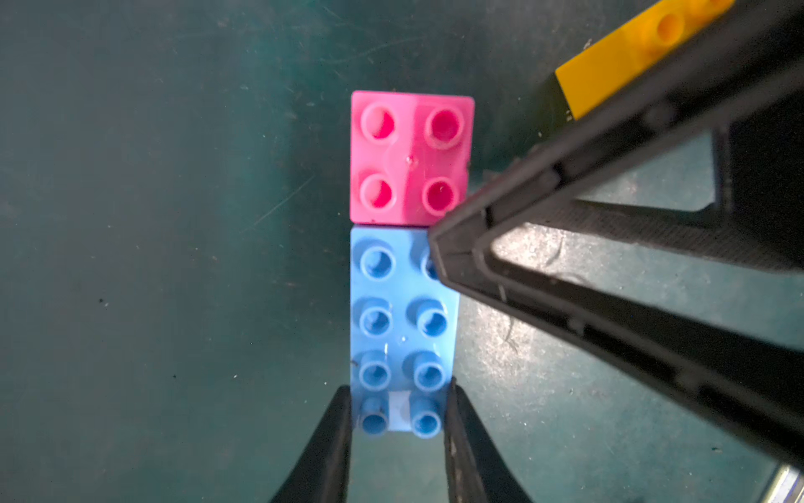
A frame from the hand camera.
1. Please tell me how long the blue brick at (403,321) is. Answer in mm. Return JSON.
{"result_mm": 63}
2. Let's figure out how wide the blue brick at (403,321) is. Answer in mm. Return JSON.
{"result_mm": 32}
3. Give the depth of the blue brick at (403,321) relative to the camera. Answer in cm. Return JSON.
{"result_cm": 8.6}
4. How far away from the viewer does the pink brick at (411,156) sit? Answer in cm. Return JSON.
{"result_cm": 8.0}
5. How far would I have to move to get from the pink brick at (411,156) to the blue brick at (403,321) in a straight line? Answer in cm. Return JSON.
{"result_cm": 4.6}
